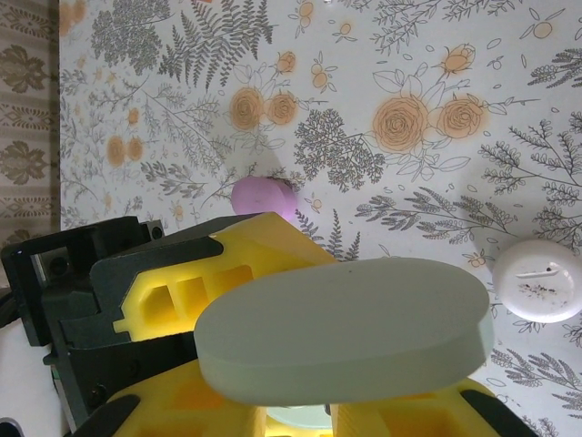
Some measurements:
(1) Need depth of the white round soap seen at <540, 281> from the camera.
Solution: about 20.5 centimetres
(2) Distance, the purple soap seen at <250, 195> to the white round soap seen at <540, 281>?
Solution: about 21.4 centimetres
